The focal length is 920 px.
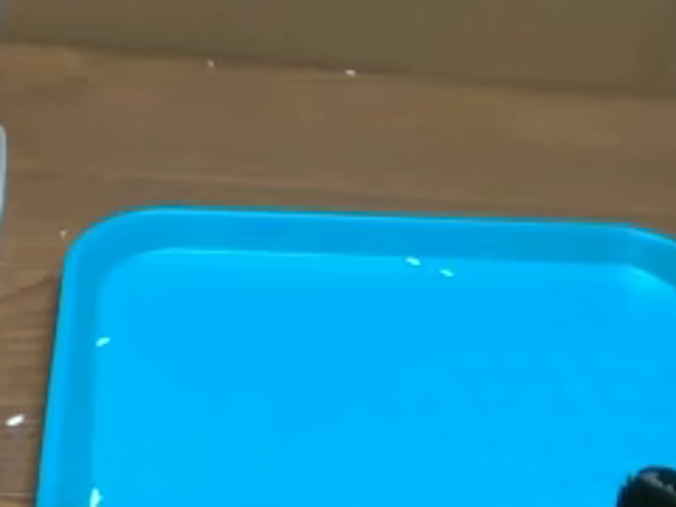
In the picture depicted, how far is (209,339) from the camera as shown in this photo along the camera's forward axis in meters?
0.367

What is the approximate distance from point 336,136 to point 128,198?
145 millimetres

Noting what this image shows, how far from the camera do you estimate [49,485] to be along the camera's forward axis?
0.279 m

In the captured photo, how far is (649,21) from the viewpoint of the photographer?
63.5 cm

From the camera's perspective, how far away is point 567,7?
0.622 metres

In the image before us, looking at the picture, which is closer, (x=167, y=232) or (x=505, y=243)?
(x=167, y=232)

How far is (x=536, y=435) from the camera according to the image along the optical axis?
0.360 meters

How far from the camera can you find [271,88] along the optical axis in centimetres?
58.1

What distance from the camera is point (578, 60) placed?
64.6 centimetres

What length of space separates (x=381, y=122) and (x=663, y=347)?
0.716 ft

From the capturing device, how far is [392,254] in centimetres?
43.8

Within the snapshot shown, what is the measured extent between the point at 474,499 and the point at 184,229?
169mm

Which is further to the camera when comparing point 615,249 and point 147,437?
point 615,249

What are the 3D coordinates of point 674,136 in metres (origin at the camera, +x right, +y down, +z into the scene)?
(0.208, -0.076, 0.616)

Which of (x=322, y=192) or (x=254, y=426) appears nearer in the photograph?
(x=254, y=426)

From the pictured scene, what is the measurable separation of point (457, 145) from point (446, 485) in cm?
27.0

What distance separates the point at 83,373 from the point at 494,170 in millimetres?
286

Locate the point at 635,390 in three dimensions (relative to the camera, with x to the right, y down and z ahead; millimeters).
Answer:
(115, 53, 393)

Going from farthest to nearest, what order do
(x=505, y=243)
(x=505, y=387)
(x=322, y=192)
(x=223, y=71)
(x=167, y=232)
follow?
1. (x=223, y=71)
2. (x=322, y=192)
3. (x=505, y=243)
4. (x=167, y=232)
5. (x=505, y=387)

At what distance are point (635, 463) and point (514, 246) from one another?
0.410 feet

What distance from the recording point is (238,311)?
0.384m

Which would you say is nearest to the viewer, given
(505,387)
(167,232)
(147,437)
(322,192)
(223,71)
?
(147,437)

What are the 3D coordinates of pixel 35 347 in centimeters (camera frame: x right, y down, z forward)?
(-11.8, 3.7, 34.8)
